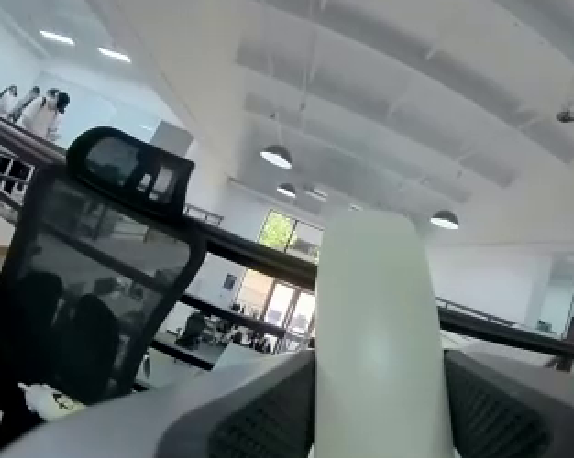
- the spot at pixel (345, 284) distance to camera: 0.3ft
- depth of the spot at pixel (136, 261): 2.2ft
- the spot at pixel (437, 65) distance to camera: 8.9ft
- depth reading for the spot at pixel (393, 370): 0.3ft
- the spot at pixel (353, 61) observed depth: 11.1ft
